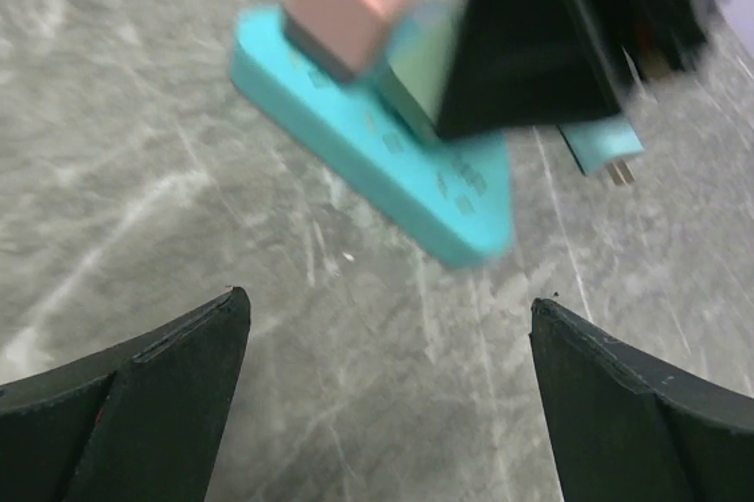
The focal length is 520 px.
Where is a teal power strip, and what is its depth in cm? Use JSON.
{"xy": [444, 191], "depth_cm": 23.2}
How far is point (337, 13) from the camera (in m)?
0.198
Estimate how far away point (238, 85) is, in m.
0.231
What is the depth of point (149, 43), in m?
0.228
